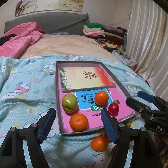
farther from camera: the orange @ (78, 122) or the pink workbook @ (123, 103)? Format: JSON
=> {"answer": "pink workbook"}
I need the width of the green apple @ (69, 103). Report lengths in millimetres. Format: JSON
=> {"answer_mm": 37}
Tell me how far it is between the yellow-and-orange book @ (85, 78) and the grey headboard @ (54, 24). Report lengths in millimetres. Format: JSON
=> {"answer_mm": 1859}
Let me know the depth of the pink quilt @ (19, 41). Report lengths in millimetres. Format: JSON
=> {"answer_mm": 444}
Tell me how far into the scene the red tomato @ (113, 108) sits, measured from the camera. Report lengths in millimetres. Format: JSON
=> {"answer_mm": 189}
